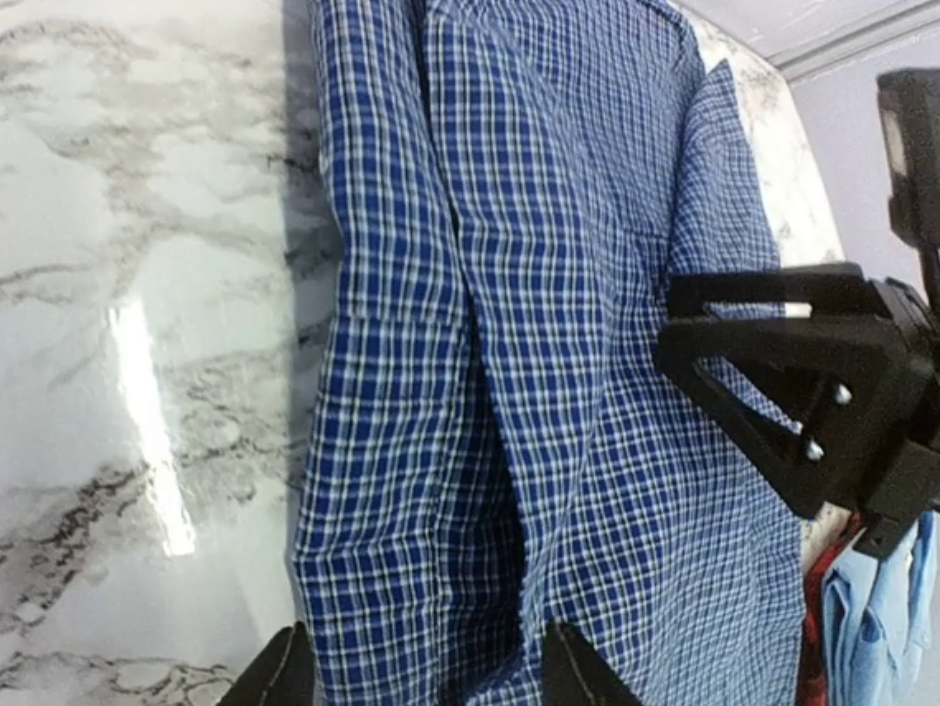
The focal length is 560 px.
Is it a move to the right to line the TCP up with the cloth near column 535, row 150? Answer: Yes.
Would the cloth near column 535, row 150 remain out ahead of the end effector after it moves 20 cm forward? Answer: No.
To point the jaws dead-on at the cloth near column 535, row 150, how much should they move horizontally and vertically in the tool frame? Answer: Right: 3.1 cm, then up: 8.0 cm.
